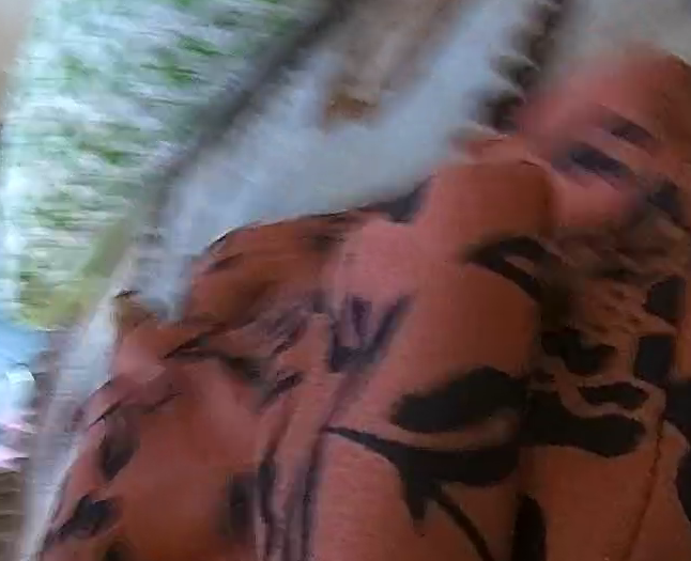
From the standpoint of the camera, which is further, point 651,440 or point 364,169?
point 364,169

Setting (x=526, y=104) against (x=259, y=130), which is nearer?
(x=526, y=104)

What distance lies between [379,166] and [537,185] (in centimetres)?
20.9

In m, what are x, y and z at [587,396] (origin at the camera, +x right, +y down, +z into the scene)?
(0.035, 0.016, 0.089)

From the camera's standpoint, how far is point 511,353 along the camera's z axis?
3.31 inches

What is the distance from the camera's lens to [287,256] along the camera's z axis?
10.47 inches

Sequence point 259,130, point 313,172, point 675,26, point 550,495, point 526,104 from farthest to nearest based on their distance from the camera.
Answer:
point 259,130
point 313,172
point 526,104
point 675,26
point 550,495

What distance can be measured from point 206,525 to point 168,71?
1.246ft

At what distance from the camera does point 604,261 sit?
0.107 metres

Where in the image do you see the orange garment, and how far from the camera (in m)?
[414, 534], 0.073 m

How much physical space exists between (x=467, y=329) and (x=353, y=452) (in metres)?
0.022

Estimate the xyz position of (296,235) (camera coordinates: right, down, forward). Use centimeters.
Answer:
(-2.0, -1.9, 27.3)

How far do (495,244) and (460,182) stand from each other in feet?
0.048

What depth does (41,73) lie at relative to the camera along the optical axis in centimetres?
54.2

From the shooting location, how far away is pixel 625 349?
0.307 feet

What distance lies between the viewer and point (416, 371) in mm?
84

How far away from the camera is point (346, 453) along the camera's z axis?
8.2 centimetres

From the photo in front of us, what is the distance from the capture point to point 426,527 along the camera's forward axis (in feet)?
0.240
